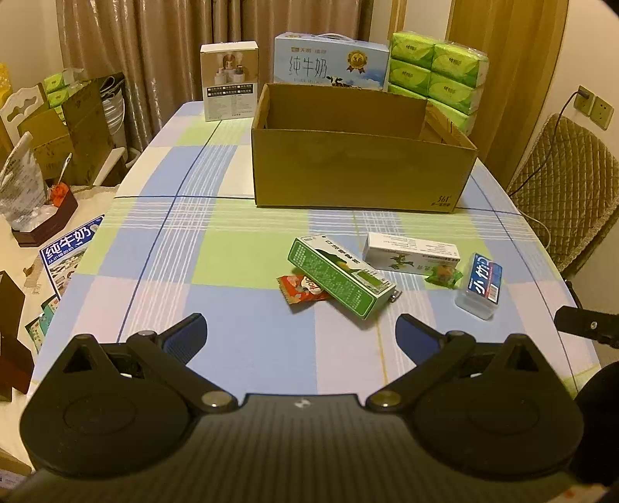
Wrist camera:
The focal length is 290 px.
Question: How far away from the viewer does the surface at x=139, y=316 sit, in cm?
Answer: 28.8 cm

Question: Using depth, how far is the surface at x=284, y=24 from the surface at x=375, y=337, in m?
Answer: 1.498 m

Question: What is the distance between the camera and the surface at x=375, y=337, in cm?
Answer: 29.4 cm

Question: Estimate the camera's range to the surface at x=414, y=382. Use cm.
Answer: 6.6 cm

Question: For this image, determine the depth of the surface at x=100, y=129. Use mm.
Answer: 1033 mm

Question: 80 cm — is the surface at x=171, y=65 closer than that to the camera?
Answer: no

